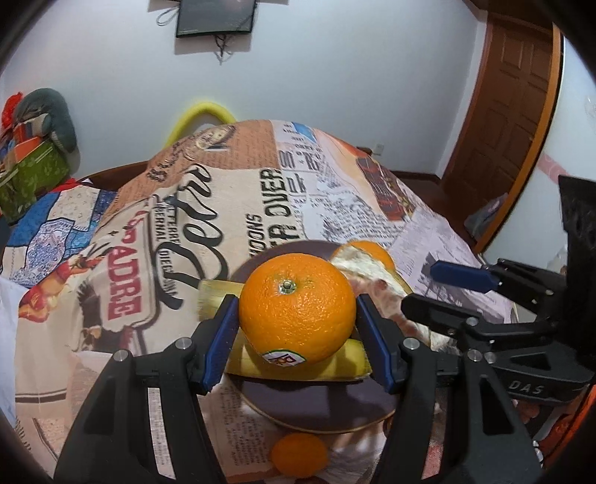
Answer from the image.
<question>Is the distance from the camera to the spot at pixel (415, 69) greater than the distance to the spot at pixel (375, 309)?</question>
<answer>yes</answer>
<question>The spot at pixel (338, 291) and the spot at pixel (168, 65): which of them is farther from the lens?</question>
<answer>the spot at pixel (168, 65)</answer>
<question>Determine whether the spot at pixel (352, 55) is positioned at a distance of less than 0.58 m from the camera.</question>
<answer>no</answer>
<question>What's the camera depth reading for the spot at pixel (142, 261) in m?</question>
<answer>approx. 0.211 m</answer>
<question>Could you estimate how far the spot at pixel (217, 160) is from the camera in m?</question>
<answer>approx. 0.391 m</answer>
